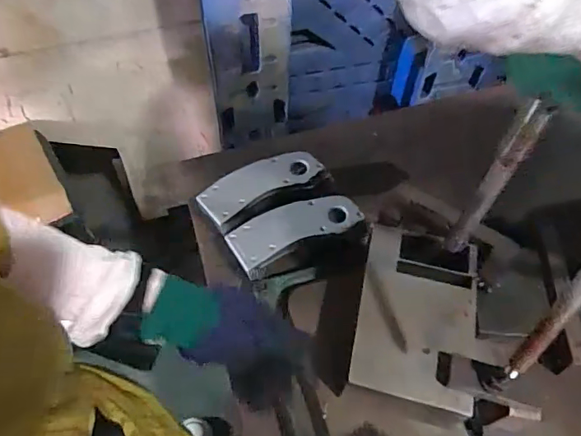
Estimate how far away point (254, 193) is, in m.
0.696
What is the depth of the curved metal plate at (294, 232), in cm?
65.7
